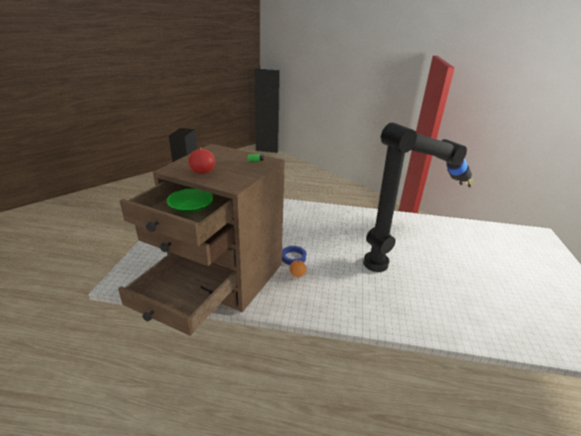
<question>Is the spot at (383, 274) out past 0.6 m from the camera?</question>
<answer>yes</answer>
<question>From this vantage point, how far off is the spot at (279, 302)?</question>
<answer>~1.248 m</answer>
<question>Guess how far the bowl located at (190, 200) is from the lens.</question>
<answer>~1.098 m</answer>
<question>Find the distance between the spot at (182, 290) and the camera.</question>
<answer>~1.133 m</answer>
